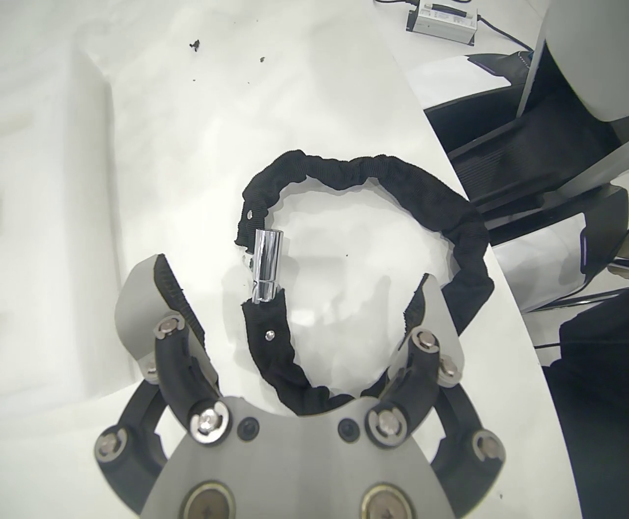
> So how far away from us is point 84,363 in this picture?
13.9 cm
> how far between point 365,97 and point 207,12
20.8 cm
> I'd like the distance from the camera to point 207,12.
24.0 cm
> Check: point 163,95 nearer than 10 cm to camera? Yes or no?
No
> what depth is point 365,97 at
21.5 cm
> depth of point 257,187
17.3 cm
